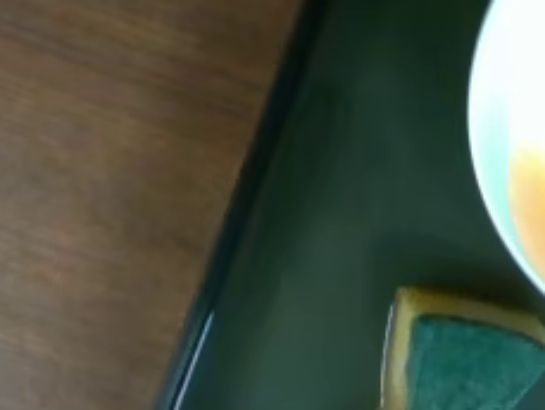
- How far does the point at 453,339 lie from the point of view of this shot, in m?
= 0.262
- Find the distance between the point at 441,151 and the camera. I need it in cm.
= 27.9
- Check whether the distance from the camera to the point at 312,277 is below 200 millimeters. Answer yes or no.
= No
